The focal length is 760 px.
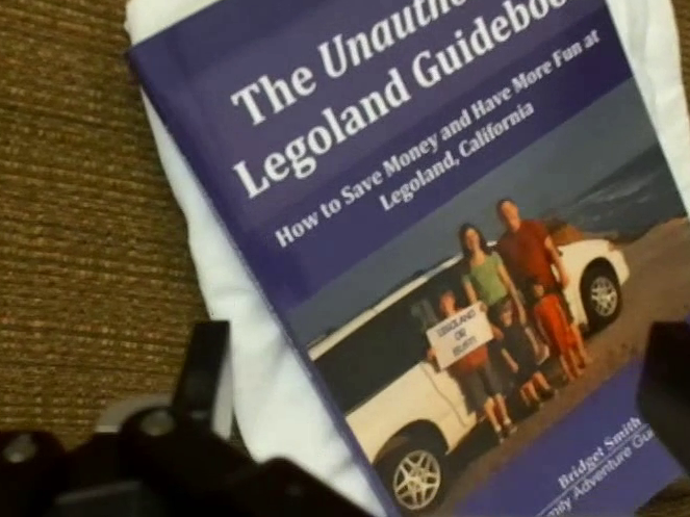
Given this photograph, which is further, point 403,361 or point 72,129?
point 403,361

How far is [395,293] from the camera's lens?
239mm

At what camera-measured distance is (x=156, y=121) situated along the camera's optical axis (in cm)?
21.2

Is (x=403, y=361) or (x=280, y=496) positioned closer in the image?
(x=280, y=496)

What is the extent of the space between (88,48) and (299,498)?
0.165m

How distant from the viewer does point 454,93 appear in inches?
9.57

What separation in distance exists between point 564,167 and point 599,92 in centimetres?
3.0

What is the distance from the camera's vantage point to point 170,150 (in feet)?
0.699

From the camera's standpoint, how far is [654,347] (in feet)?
0.527

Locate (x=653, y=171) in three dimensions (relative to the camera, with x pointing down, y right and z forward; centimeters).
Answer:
(-3.1, 10.9, 28.3)

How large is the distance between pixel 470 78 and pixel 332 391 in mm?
107

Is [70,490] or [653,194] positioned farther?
[653,194]

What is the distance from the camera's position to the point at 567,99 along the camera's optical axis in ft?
0.863

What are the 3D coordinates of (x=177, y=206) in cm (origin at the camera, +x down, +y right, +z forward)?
(-1.6, -5.2, 23.1)

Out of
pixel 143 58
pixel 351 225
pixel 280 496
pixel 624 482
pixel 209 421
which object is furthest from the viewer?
pixel 624 482

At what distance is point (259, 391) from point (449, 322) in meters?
0.065

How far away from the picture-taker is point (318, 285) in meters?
0.227

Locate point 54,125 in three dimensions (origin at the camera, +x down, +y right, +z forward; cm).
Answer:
(-3.8, -8.2, 21.1)

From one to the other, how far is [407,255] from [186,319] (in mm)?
72

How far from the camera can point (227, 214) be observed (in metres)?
0.213

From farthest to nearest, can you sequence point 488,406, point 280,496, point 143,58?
point 488,406
point 143,58
point 280,496

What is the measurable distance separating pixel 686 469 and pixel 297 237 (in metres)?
0.117

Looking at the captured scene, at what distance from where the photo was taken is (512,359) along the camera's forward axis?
0.855 ft
